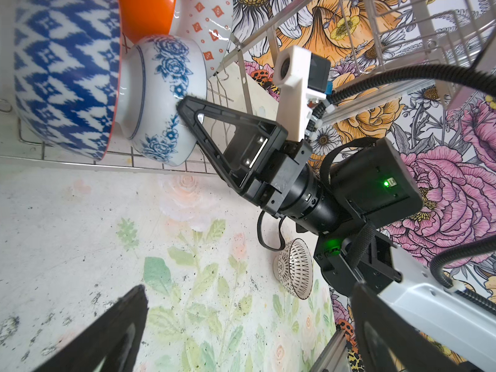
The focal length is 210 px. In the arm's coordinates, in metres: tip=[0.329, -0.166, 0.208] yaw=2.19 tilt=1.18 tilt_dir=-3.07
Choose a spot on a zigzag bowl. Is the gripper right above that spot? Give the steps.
Zigzag bowl: at (60, 73)
Where the gripper would land: (88, 294)
Offset right in the image: about -0.085 m
Offset up in the image: about 0.102 m
Image right, in the arm's axes = (cos(yaw), sin(yaw)) = (cos(2.19), sin(2.19)) = (-0.580, 0.814)
Image up, in the arm's axes = (-sin(yaw), cos(yaw)) = (-0.814, -0.580)
Move = offset right * image right + offset up * image up = -0.085 * (-0.580, 0.814) + 0.102 * (-0.814, -0.580) = (-0.034, -0.128) m
Goal = tip + move = (0.329, -0.166) + (-0.034, -0.128) = (0.295, -0.294) m
Distance to move = sqrt((-0.034)^2 + (-0.128)^2) = 0.132 m
Lined up (within 0.02 m)? 0.132 >= 0.02, so no
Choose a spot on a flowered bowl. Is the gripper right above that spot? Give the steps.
Flowered bowl: at (166, 96)
Where the gripper would land: (88, 294)
Offset right in the image: about -0.029 m (measured parallel to the ground, though from here the point appears right of the landing spot)
Offset up in the image: about 0.129 m
Image right, in the arm's axes = (cos(yaw), sin(yaw)) = (cos(2.19), sin(2.19)) = (-0.580, 0.814)
Image up, in the arm's axes = (-sin(yaw), cos(yaw)) = (-0.814, -0.580)
Move = offset right * image right + offset up * image up = -0.029 * (-0.580, 0.814) + 0.129 * (-0.814, -0.580) = (-0.088, -0.098) m
Goal = tip + move = (0.329, -0.166) + (-0.088, -0.098) = (0.241, -0.264) m
Distance to move = sqrt((-0.088)^2 + (-0.098)^2) = 0.132 m
Lined up (within 0.02 m)? 0.132 >= 0.02, so no
